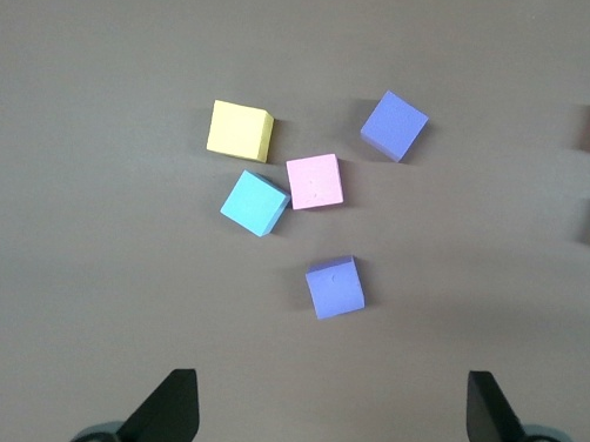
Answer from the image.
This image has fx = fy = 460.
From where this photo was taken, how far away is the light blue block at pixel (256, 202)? 55.2 cm.
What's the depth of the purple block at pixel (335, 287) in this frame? 56.0 cm.
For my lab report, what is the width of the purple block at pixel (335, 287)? 6.1 cm.
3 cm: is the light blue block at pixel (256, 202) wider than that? Yes.
